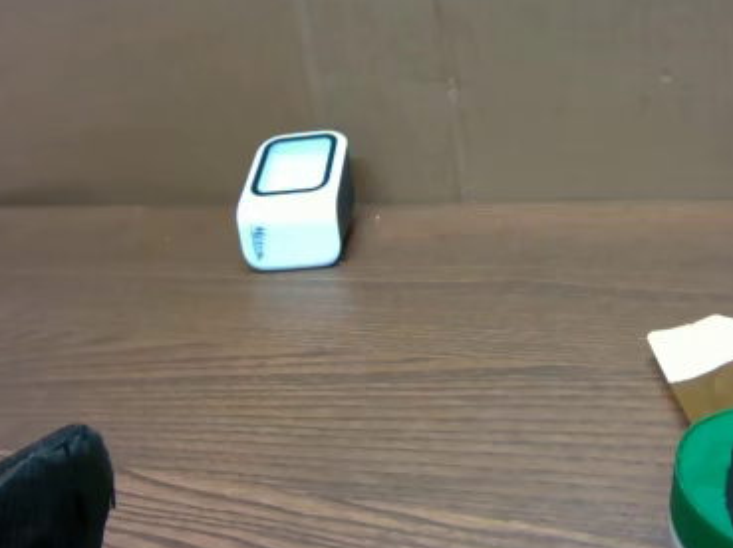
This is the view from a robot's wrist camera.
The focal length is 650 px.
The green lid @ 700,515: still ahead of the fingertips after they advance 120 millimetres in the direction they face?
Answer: no
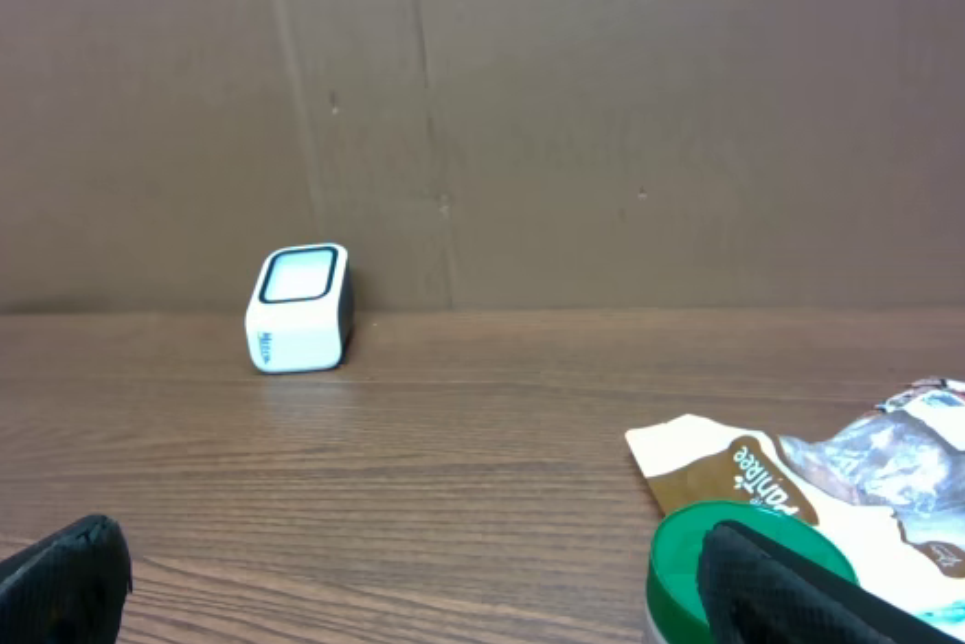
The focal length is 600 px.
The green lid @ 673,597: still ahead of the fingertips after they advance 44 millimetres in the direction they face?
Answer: yes
